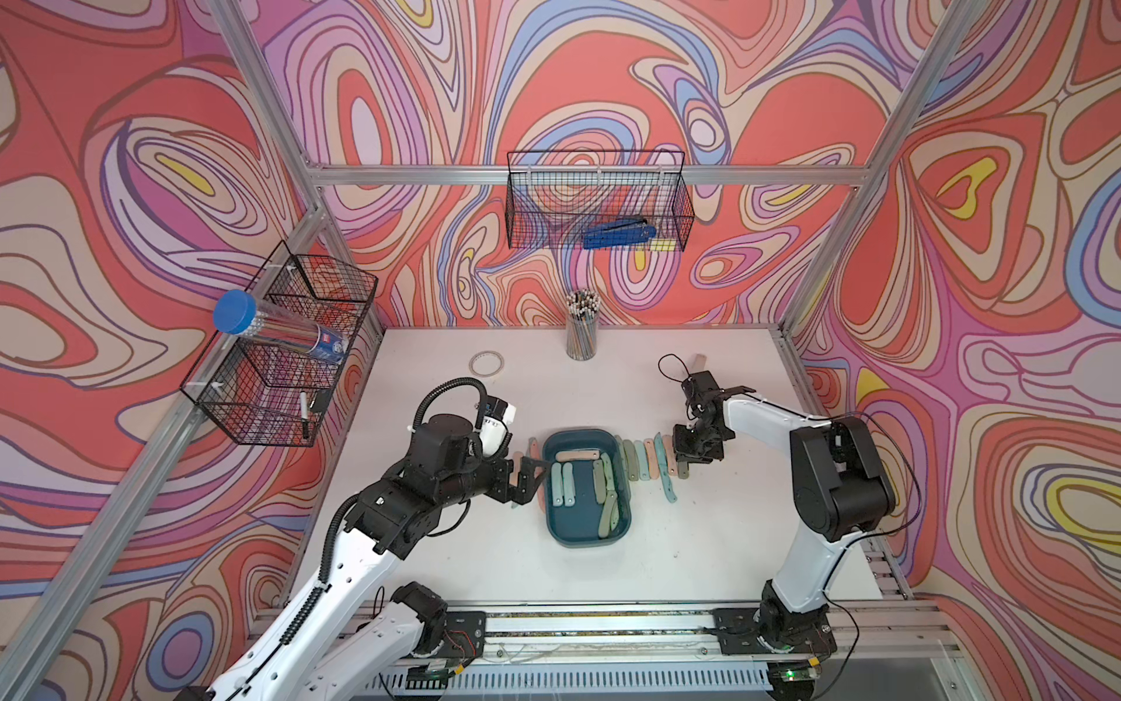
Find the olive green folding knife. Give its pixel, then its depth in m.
(634, 461), 0.963 m
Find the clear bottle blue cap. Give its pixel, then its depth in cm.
(236, 312), 63.3 cm
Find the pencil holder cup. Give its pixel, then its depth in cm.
(582, 306), 101.8 cm
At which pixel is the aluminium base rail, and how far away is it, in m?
(436, 633), 0.667 m
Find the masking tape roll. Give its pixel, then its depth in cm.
(486, 364), 115.1 cm
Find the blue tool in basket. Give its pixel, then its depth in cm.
(640, 229), 87.7 cm
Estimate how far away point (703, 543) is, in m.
0.872
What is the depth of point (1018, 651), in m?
0.640
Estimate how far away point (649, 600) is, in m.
0.798
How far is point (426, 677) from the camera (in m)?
0.715
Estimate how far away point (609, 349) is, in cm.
118.8
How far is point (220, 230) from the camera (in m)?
0.697
